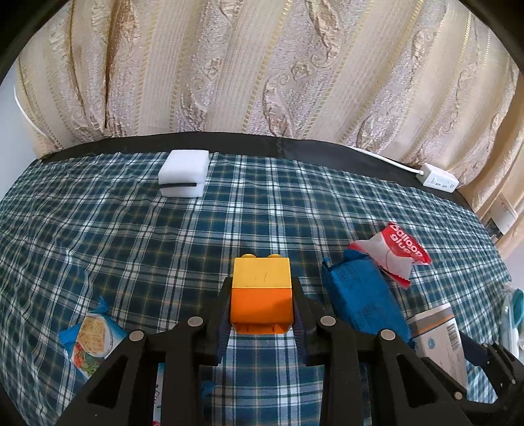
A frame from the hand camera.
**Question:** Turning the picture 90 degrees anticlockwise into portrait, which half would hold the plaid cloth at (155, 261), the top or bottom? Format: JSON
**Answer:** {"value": "bottom"}

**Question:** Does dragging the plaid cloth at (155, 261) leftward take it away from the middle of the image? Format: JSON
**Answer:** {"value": "yes"}

